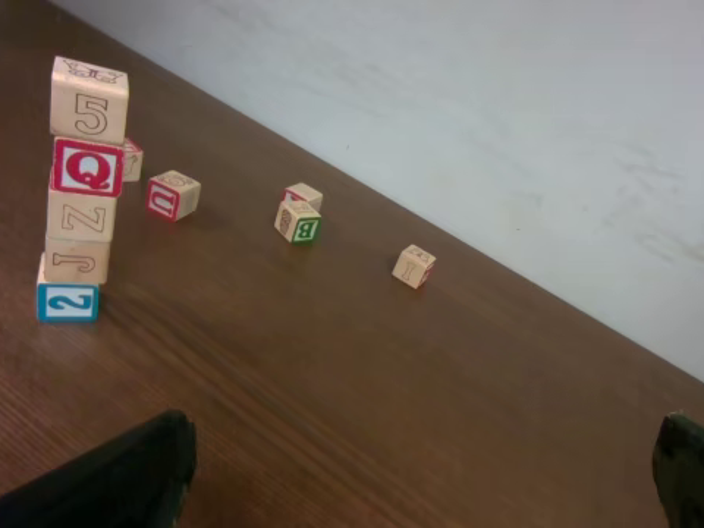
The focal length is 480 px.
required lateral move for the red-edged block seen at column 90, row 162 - left
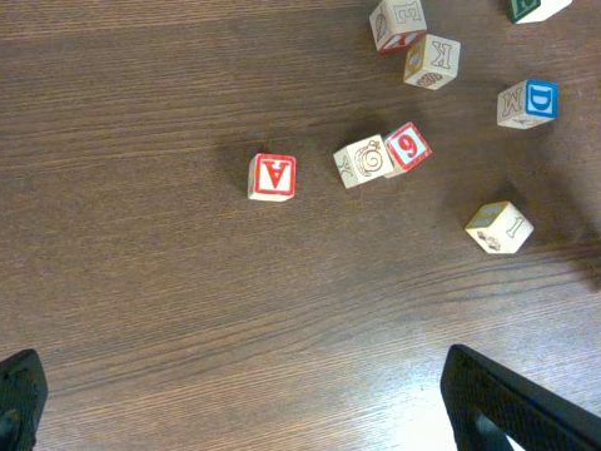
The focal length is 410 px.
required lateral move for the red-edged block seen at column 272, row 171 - right
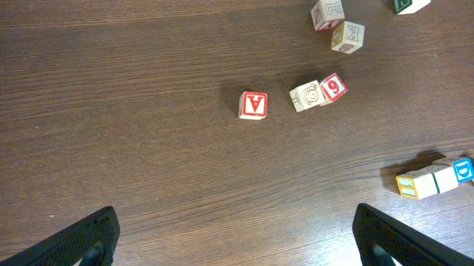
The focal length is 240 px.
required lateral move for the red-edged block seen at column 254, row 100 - right
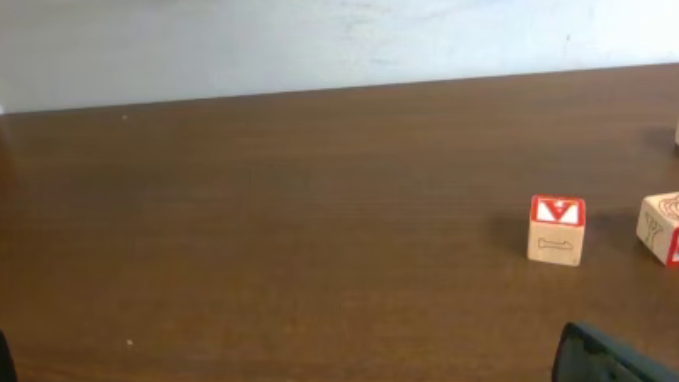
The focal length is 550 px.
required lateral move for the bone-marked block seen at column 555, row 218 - right
